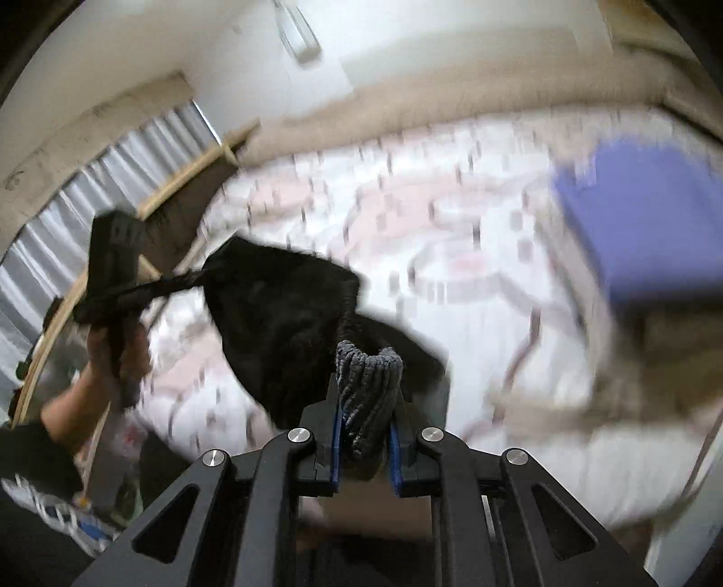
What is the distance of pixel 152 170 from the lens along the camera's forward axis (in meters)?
0.90

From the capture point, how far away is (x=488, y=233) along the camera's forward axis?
419 mm

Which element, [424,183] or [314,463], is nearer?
[314,463]

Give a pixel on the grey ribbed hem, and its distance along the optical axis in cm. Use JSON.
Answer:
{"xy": [368, 384], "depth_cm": 8.4}

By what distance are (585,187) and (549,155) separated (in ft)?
1.51

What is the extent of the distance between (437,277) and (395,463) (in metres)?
0.35

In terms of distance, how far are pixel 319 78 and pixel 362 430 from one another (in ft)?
4.83

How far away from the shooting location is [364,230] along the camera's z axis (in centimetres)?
57.3

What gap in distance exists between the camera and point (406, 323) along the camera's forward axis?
0.36m

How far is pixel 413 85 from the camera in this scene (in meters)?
0.87

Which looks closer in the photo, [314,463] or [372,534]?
[314,463]

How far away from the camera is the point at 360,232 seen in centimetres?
57.8

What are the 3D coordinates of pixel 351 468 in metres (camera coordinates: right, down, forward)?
(-0.005, 0.060, 0.092)

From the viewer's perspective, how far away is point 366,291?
1.456ft

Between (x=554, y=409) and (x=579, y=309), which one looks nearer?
(x=554, y=409)

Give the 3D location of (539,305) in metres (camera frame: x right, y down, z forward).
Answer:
(0.216, -0.006, 0.295)

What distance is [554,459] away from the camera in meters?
0.17

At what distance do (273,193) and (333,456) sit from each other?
94.7 cm
